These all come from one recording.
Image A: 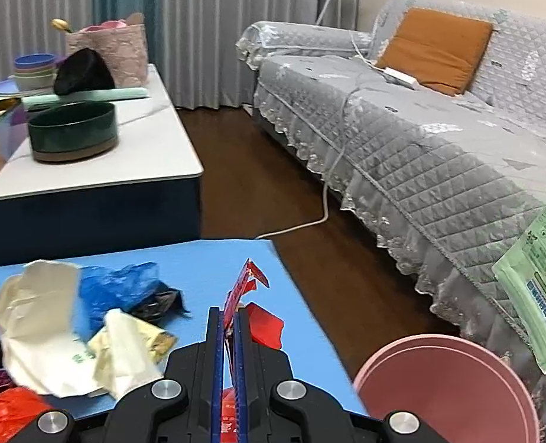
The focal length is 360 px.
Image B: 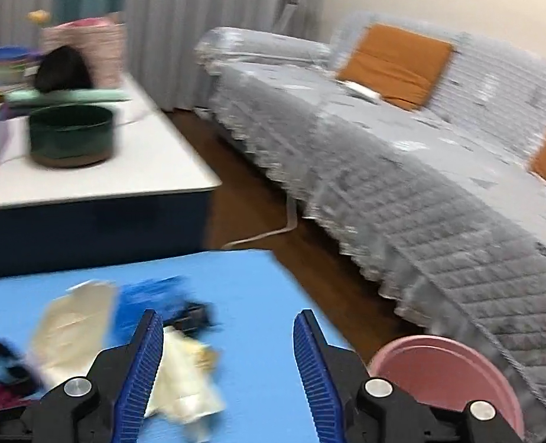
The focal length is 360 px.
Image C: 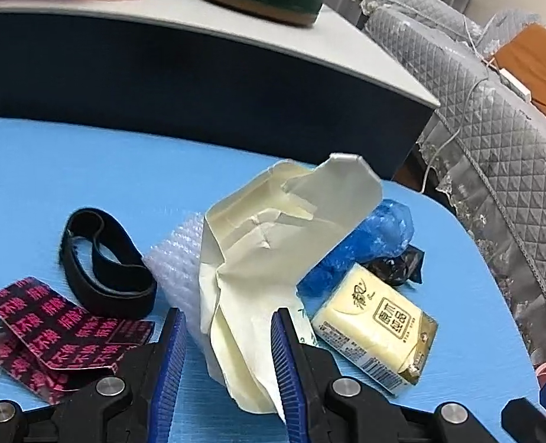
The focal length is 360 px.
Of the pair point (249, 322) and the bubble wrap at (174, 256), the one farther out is the bubble wrap at (174, 256).
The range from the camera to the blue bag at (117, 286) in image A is 32.2 cm.
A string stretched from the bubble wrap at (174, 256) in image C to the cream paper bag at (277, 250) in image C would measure 5.0 cm.
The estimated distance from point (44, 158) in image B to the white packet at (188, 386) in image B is 34.6 cm.
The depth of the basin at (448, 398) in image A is 42.4 cm.
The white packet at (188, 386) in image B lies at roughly 26.1 cm from the camera.
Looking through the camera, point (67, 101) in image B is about 67.0 cm away.
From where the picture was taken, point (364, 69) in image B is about 153.0 cm away.
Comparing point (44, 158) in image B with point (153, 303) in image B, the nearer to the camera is point (153, 303) in image B.
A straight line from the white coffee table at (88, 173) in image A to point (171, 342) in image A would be 25.0 cm long.
